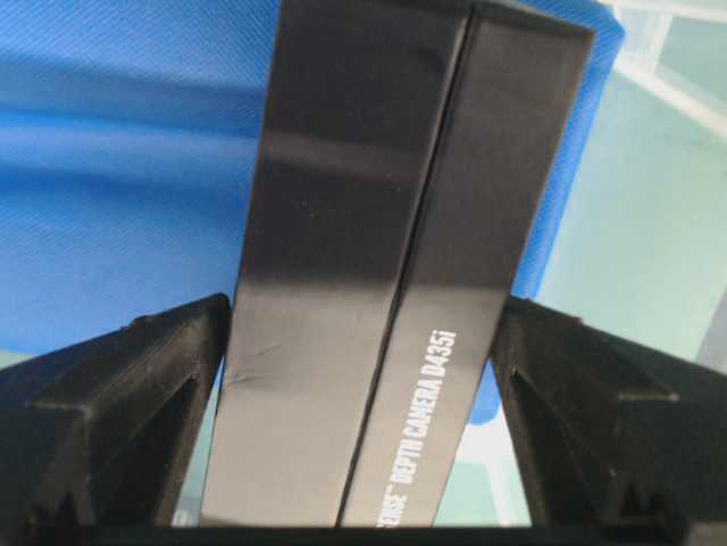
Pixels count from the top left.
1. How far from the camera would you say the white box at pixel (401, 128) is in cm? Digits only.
can't see any white box
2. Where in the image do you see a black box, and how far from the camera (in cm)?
(375, 262), 13.8 centimetres
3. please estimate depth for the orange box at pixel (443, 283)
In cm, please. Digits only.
can't see any orange box
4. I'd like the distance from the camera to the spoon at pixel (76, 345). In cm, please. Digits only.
not visible
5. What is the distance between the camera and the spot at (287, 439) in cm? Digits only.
15.7
